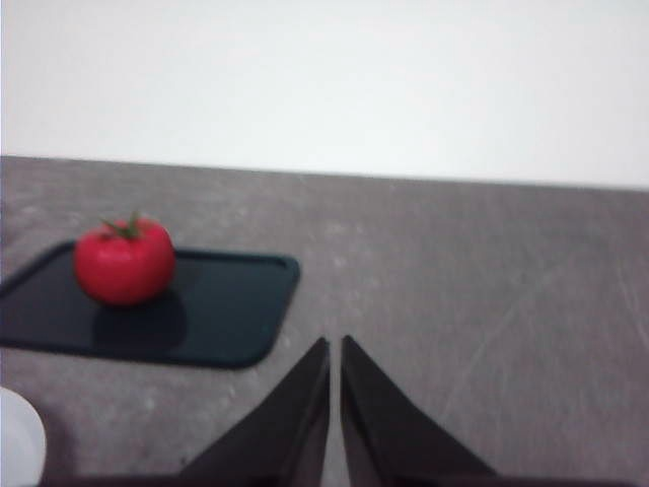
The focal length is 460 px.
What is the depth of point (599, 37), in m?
0.599
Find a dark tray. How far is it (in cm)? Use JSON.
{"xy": [217, 317], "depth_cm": 38.8}
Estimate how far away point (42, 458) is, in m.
0.254
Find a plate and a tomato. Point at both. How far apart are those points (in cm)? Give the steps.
Plate: at (21, 426), depth ≈ 28.0 cm
Tomato: at (125, 259), depth ≈ 36.7 cm
Gap across the image ≈ 10.3 cm
Depth gap = 36.7 - 28.0 = 8.7 cm
Straight-line distance = √(gap across the image² + depth gap²) = √(10.3² + 8.7²) = 13.5 cm
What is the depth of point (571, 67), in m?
0.619
